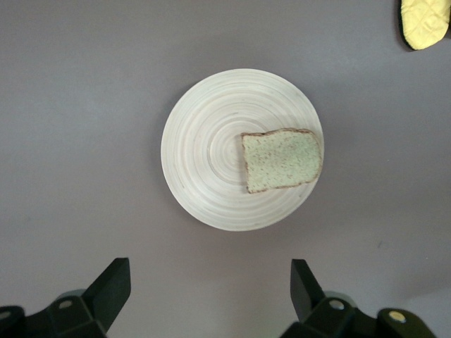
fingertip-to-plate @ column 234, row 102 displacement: Right: 2.2 centimeters; up: 15.9 centimeters; forward: 35.0 centimeters.
